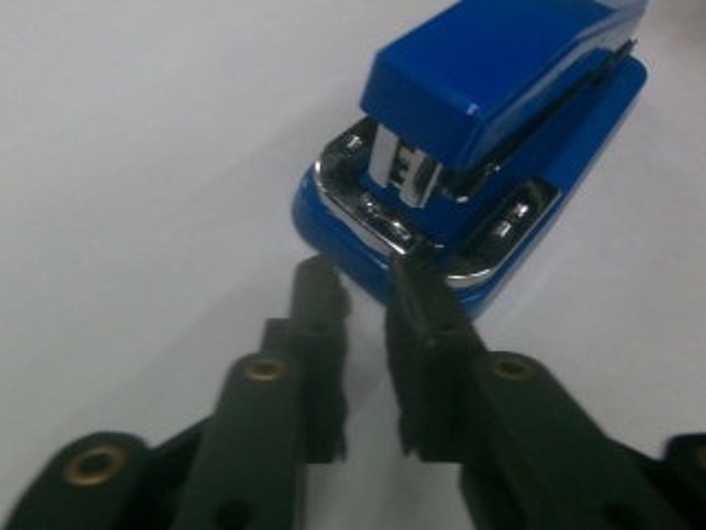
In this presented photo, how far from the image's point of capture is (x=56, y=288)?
4.35 inches

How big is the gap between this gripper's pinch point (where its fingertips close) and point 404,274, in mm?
26

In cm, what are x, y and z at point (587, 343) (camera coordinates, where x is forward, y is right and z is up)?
(12.5, 5.9, -2.0)

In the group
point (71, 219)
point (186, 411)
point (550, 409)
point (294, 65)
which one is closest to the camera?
point (550, 409)

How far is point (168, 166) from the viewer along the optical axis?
135 mm

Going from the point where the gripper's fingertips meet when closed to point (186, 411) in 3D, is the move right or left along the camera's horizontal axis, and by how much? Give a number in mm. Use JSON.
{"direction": "left", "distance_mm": 37}

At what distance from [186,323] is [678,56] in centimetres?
21.4

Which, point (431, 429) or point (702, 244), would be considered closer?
point (431, 429)

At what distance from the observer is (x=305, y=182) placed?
0.126 metres

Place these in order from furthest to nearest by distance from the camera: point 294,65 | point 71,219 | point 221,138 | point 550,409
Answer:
1. point 294,65
2. point 221,138
3. point 71,219
4. point 550,409

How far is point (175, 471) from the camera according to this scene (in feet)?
0.192

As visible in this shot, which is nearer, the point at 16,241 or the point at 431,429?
the point at 431,429

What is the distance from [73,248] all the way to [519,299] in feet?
0.380

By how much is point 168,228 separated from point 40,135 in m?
0.053

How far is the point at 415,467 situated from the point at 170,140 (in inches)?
4.40

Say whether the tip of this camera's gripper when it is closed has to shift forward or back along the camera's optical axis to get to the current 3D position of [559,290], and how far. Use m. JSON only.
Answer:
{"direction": "forward", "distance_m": 0.018}

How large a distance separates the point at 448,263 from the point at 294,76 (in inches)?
3.90

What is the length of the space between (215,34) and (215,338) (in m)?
0.119

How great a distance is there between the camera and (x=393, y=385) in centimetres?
9.8

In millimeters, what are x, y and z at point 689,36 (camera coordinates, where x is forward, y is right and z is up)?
(210, 140, 95)

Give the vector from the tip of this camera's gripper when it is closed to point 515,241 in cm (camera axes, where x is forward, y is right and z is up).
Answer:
(0.4, 3.8, 1.3)

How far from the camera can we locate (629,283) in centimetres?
13.7

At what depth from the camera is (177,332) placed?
0.110 m

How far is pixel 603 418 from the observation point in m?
0.115

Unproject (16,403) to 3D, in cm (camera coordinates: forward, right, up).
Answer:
(9.6, -7.2, -2.9)

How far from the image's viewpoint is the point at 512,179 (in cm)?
11.3

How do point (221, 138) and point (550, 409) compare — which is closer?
point (550, 409)
